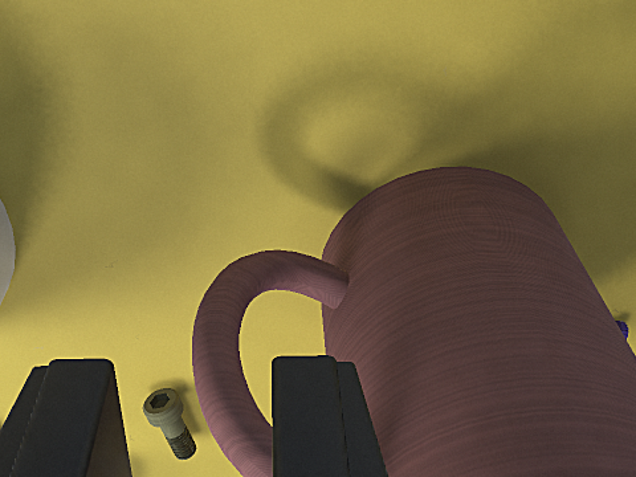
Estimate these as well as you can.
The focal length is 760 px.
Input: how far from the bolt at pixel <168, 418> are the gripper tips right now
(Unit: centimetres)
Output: 14.6 cm.
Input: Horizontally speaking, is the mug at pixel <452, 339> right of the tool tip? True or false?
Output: True.
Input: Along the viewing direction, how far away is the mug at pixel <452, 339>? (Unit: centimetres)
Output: 15.0 cm.
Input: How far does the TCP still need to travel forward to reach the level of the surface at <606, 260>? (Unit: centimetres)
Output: 11.1 cm.
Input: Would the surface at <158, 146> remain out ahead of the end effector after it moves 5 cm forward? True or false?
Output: True.
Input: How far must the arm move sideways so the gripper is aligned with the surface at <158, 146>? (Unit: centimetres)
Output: 1.9 cm left.
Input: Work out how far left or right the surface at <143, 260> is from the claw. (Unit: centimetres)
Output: 2.7 cm left.
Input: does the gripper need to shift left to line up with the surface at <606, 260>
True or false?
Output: False.
